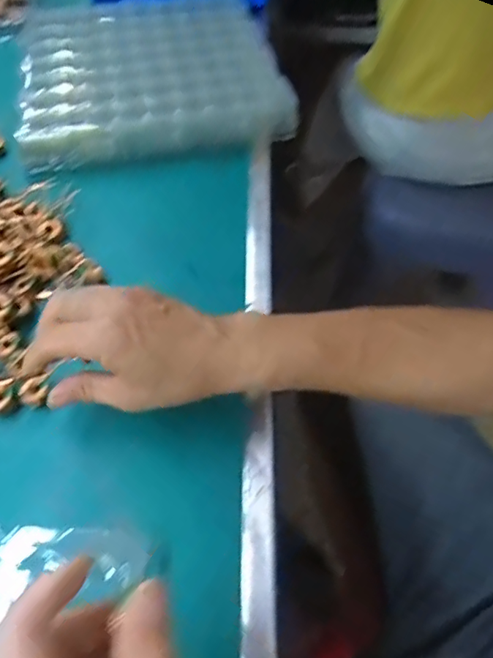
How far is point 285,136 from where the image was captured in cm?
55.8

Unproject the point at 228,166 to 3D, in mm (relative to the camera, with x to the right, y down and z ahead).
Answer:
(-19, -171, 545)

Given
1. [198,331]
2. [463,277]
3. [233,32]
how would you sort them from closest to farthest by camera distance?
[198,331] < [233,32] < [463,277]

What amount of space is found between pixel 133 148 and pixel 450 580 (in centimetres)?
50.2

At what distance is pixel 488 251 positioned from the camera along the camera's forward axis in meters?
0.852

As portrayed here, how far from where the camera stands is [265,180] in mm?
517

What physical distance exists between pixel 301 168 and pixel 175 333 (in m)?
1.019

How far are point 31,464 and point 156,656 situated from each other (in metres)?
0.190

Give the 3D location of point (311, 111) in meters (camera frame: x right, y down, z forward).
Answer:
(0.134, -0.444, 1.062)

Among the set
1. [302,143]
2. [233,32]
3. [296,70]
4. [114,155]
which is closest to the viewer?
[114,155]

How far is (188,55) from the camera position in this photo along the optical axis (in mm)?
613

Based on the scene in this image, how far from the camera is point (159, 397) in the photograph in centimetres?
32.4

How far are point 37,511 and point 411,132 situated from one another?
0.697 meters

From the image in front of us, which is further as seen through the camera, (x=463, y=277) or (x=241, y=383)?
(x=463, y=277)

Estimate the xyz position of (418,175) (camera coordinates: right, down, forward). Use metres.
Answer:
(0.302, -0.270, 0.917)

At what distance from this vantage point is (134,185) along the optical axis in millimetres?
570

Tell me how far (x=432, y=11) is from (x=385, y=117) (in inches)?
9.64

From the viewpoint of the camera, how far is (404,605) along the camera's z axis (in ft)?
1.487

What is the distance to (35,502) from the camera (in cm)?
33.8

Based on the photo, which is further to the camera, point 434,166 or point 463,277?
point 463,277

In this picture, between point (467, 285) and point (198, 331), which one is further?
point (467, 285)

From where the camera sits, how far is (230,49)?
0.633 metres

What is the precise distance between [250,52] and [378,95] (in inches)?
11.12
